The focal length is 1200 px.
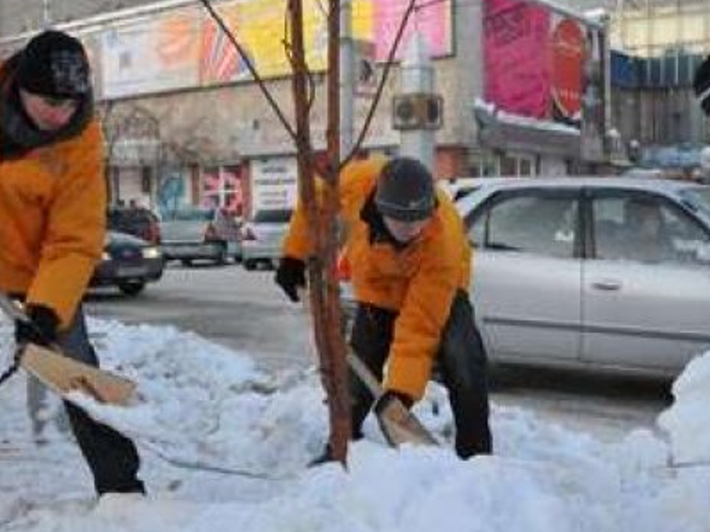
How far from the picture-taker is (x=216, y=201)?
105 feet

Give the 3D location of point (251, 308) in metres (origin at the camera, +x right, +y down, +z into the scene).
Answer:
(-1.17, 0.48, 13.64)

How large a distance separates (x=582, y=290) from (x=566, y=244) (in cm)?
35

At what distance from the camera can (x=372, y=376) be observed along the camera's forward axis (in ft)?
14.8

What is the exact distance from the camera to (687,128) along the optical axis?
4811cm

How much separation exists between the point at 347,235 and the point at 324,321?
37.0 inches

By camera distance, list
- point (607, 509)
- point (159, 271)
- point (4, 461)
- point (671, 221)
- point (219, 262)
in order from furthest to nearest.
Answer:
point (219, 262) → point (159, 271) → point (671, 221) → point (4, 461) → point (607, 509)

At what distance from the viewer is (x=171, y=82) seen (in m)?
32.0

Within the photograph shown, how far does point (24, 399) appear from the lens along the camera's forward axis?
6.40m

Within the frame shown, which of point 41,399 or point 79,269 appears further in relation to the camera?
point 41,399

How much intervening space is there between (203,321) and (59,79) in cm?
901

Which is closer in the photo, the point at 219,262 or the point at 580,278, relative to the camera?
the point at 580,278

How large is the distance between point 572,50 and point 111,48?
12607mm

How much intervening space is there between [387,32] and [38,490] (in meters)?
23.4

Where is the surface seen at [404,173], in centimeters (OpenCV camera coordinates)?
(17, -31, 409)

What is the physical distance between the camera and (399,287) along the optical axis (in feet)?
15.1

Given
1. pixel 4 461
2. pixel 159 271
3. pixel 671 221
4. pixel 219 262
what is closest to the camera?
pixel 4 461

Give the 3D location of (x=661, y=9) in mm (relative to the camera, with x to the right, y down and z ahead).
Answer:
(12655, -10594, 49583)

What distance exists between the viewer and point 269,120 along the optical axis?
29994 mm

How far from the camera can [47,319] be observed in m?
3.75

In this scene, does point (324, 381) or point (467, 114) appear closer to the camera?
point (324, 381)

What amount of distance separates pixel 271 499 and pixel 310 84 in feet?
4.38

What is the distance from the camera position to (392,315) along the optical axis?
4.74m
